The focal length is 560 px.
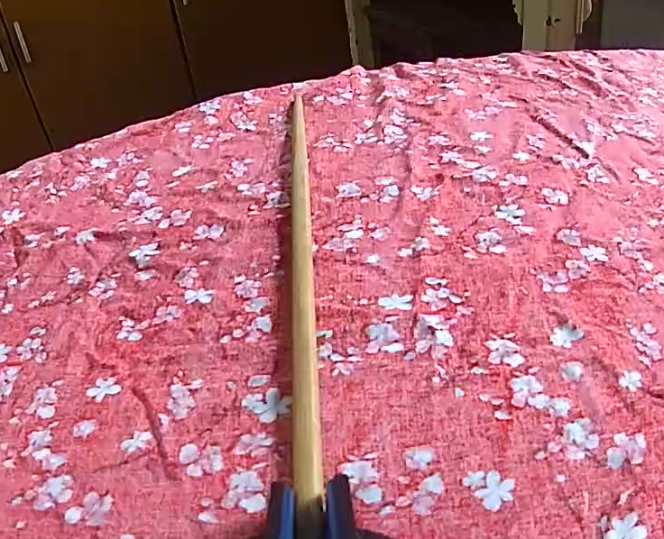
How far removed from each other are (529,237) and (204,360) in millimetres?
121

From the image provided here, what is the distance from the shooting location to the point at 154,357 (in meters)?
0.16

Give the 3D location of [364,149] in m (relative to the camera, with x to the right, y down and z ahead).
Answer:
(0.015, -0.055, 0.248)

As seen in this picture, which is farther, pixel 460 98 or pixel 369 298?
pixel 460 98

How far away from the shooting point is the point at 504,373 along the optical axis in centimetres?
14.7

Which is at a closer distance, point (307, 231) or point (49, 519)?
point (49, 519)

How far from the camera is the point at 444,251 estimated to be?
19.0 centimetres

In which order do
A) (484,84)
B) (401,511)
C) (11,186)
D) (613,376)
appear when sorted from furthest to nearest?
(484,84), (11,186), (613,376), (401,511)

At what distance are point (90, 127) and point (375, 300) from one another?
1265 millimetres

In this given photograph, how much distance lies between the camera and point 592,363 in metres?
0.15

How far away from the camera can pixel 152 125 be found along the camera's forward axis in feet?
0.94

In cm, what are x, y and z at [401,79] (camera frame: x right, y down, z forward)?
(4.1, -11.3, 31.3)

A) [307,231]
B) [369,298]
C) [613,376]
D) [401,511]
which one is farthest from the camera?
[307,231]

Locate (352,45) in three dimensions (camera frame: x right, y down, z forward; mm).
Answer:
(52, -551, 1280)

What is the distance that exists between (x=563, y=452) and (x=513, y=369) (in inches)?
1.13

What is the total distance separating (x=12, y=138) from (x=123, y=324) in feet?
4.10

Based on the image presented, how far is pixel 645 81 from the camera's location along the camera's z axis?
321 mm

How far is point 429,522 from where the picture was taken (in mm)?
116

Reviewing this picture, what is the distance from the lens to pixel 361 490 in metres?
0.12

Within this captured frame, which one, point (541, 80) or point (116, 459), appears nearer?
point (116, 459)

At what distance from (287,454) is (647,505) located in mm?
93

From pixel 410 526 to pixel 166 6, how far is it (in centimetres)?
127.0

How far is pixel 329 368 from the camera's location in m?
0.15
